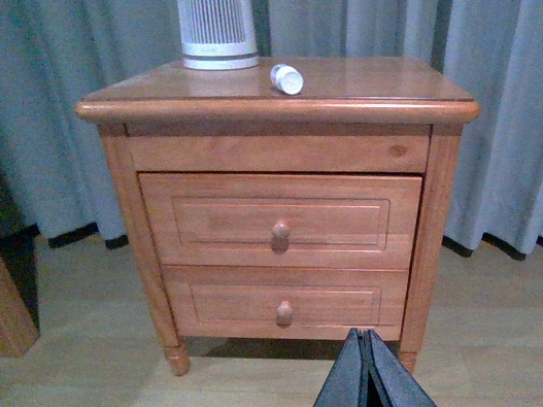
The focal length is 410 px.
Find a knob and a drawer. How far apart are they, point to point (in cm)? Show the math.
Knob: pixel (285, 311), depth ~ 66.7 cm
Drawer: pixel (209, 218), depth ~ 58.4 cm
Offset in the image plane ~ 17.5 cm
Depth offset = 66.7 - 58.4 = 8.3 cm
Distance = sqrt(offset in the image plane**2 + depth offset**2) = sqrt(17.5**2 + 8.3**2) = 19.4 cm
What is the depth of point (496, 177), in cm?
100.2
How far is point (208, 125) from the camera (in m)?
0.510
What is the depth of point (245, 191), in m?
0.558
